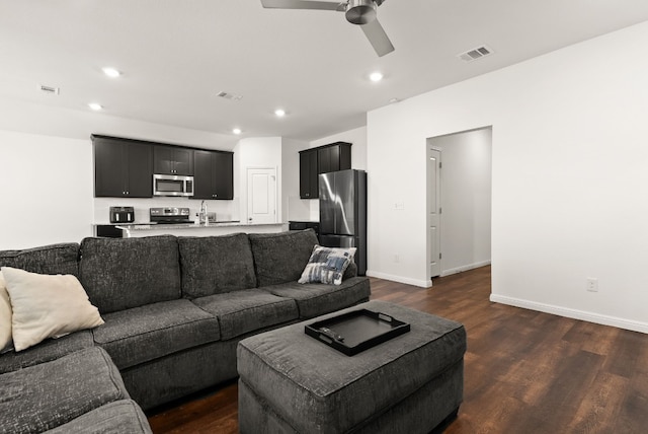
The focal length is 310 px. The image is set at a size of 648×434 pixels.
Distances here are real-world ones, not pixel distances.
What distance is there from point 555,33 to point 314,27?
2.23 metres

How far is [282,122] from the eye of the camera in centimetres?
568

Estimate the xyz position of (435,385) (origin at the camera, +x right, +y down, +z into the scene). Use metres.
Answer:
(0.54, 0.82, 1.52)

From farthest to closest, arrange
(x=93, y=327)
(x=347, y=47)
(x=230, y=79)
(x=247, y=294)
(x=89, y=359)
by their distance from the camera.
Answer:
(x=230, y=79)
(x=347, y=47)
(x=247, y=294)
(x=93, y=327)
(x=89, y=359)

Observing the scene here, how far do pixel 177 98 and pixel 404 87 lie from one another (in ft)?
10.4

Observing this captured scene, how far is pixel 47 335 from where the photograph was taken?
1542 millimetres

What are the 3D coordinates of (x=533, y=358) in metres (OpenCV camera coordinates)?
(1.55, 1.05, 2.32)

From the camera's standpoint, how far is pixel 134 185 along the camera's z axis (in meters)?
5.80

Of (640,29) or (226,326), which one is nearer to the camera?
(226,326)

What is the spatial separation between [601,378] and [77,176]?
7.29 metres

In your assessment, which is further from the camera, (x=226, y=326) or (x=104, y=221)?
(x=104, y=221)

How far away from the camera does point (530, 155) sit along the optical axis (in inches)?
136

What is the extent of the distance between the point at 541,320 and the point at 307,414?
299 centimetres

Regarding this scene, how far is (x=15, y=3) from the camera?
2.40m

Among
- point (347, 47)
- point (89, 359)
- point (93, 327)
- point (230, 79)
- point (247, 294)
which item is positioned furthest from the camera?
point (230, 79)

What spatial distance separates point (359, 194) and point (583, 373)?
3.55 m

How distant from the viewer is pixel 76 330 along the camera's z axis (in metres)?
1.68

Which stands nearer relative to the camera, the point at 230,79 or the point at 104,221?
the point at 230,79

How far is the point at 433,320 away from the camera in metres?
1.74

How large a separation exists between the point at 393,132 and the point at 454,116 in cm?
96

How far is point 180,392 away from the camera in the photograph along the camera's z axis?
5.87 feet

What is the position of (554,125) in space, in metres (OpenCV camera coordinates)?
(2.40, -0.96, 3.26)

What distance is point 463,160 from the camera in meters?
5.68
